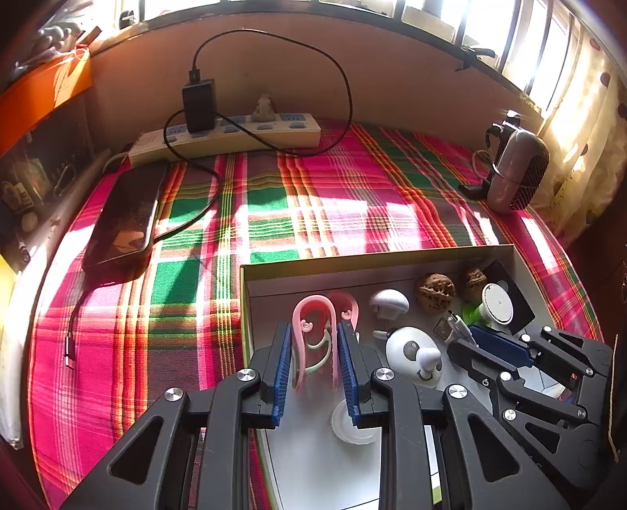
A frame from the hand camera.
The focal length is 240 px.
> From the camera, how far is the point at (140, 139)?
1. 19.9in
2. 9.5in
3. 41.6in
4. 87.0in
2
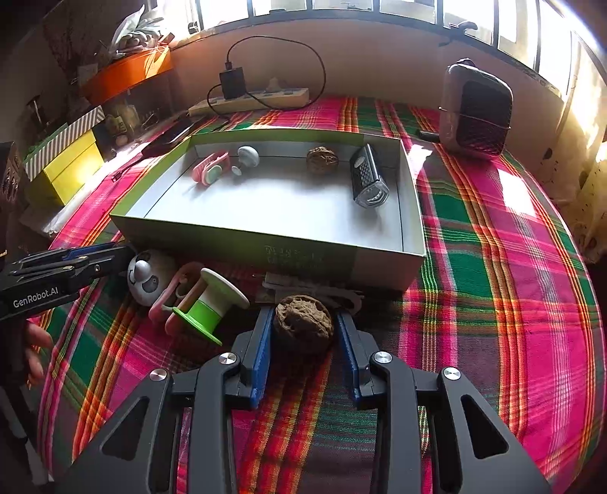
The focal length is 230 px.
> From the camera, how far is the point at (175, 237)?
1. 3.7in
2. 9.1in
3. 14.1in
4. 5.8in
4
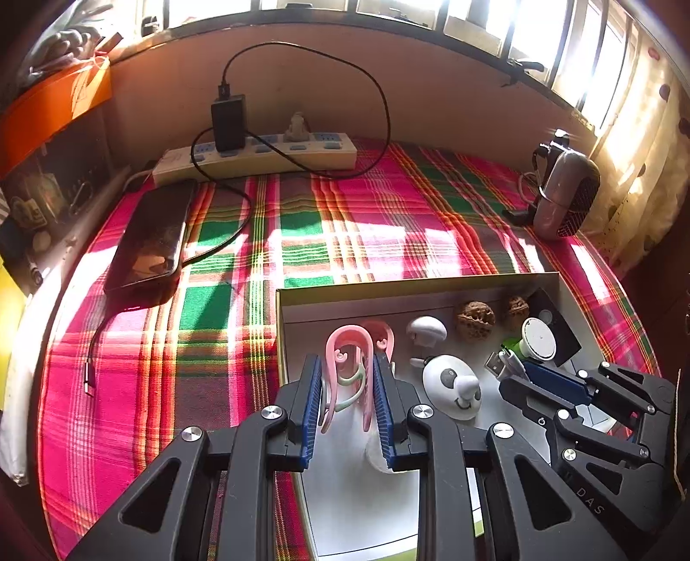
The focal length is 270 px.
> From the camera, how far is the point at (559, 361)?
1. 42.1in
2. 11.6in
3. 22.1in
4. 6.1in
4
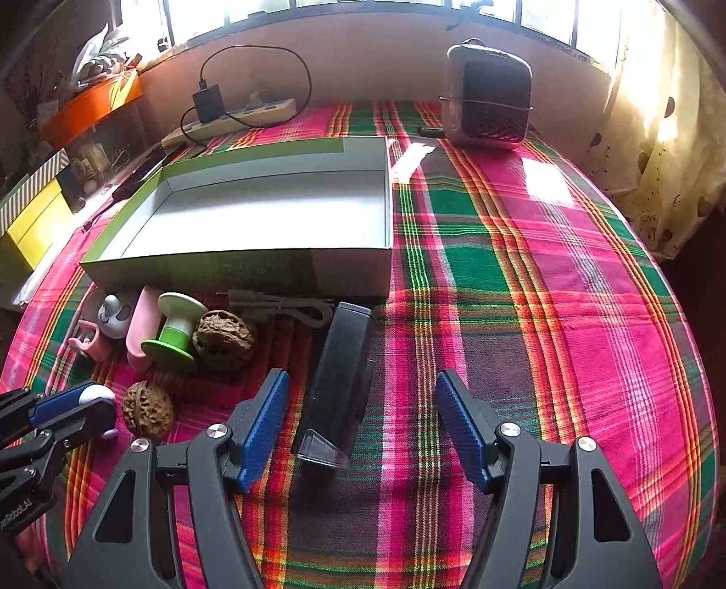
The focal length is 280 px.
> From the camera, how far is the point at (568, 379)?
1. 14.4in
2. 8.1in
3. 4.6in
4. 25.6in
3
